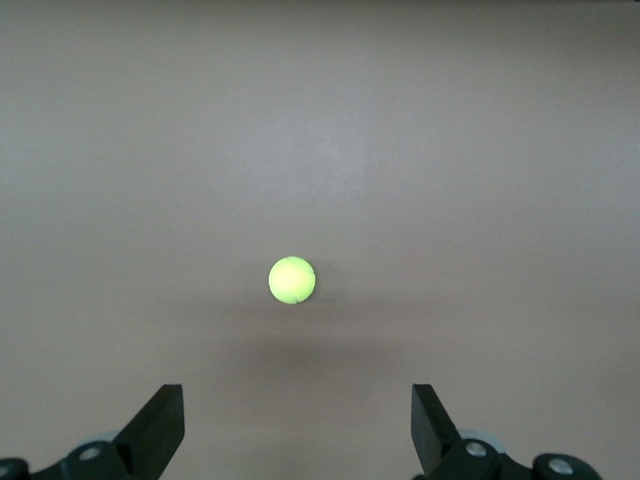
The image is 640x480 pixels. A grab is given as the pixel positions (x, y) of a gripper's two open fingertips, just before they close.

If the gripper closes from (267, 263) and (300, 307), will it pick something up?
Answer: Yes

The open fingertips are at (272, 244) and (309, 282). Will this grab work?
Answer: No

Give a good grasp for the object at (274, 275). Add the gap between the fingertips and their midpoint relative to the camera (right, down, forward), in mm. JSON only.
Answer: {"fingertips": [[265, 266], [319, 290]], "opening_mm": 86, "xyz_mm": [-45, 50, 566]}

